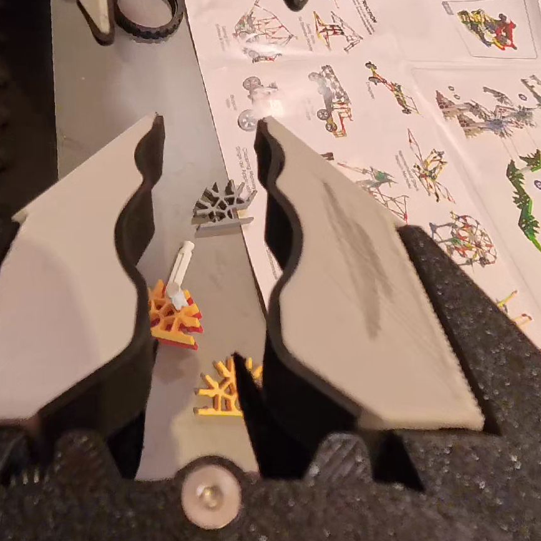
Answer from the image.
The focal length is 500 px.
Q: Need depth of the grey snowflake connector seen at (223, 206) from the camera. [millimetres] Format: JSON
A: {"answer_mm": 254}
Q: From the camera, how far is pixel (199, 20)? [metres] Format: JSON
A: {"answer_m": 0.281}
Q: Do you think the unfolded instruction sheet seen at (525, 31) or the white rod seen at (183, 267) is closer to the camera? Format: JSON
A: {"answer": "white rod"}
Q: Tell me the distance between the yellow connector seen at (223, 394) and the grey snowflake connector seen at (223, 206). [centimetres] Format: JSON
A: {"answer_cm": 8.8}
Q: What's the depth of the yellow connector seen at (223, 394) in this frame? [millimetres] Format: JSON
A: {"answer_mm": 228}
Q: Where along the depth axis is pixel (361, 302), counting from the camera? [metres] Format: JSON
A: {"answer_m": 0.083}
